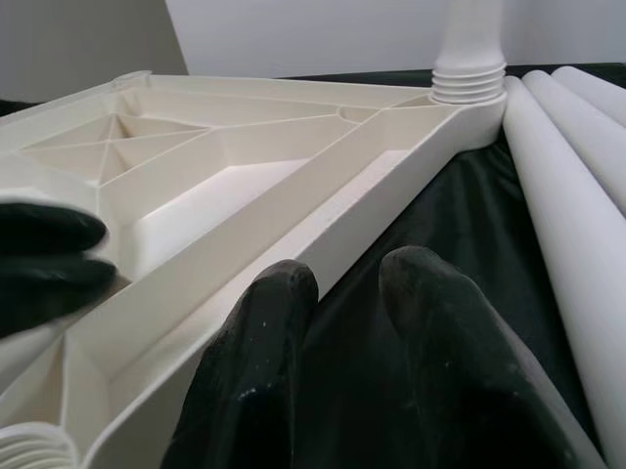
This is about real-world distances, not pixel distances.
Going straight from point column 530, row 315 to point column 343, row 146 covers 14.0 cm.
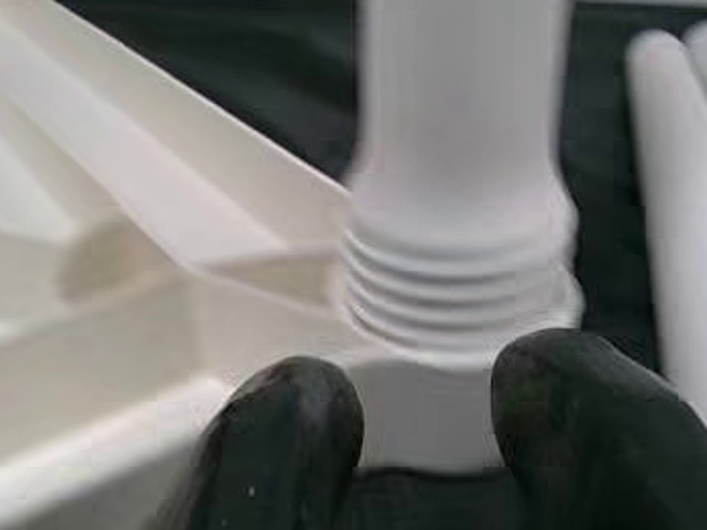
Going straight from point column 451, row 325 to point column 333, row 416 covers 5.2 cm.
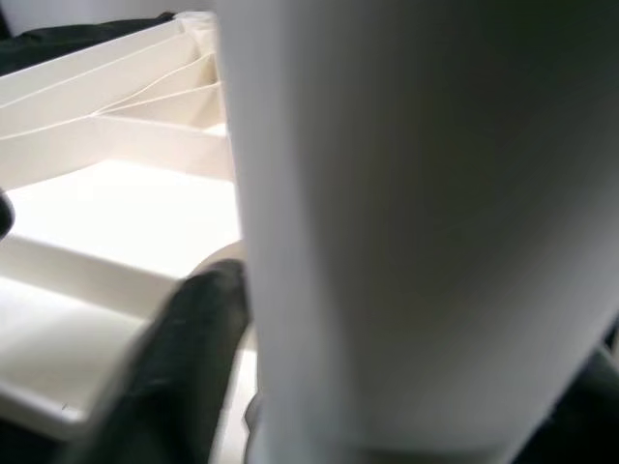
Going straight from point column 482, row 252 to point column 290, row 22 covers 3.9 cm.
